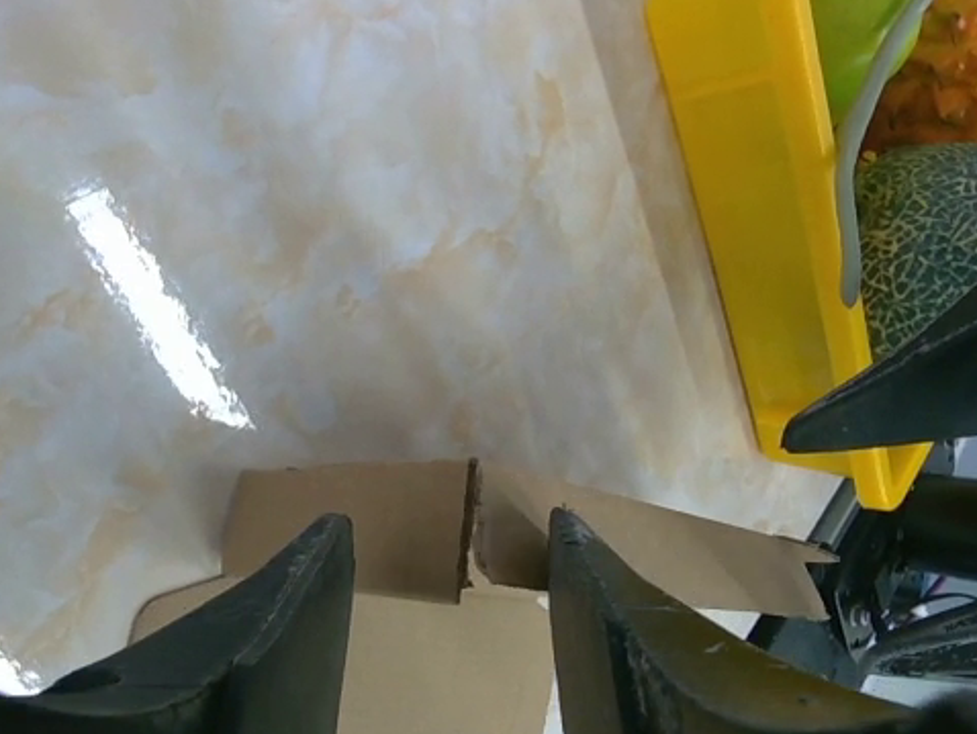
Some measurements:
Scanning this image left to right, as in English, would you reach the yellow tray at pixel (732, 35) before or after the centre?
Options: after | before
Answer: after
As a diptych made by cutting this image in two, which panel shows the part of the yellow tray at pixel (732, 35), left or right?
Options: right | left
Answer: right
